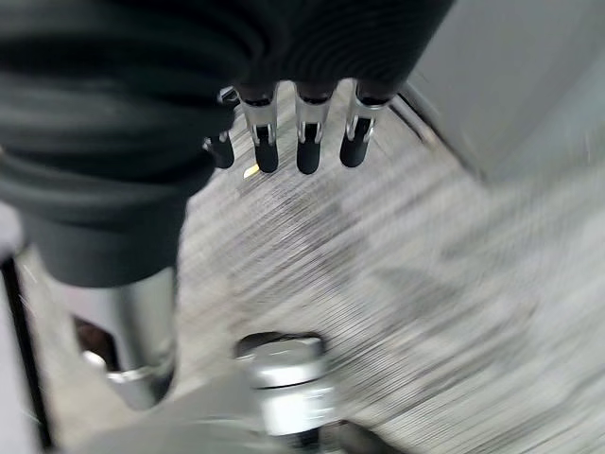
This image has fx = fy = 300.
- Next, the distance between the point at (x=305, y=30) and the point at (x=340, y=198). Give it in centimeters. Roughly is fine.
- 55 cm.
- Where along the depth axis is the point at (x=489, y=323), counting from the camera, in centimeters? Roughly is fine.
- 55 cm.
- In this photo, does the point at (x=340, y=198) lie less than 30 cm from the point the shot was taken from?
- No.
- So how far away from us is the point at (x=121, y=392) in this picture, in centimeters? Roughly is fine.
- 9 cm.
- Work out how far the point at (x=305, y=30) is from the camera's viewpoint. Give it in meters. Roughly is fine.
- 0.06 m.
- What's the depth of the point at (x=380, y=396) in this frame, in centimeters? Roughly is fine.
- 58 cm.
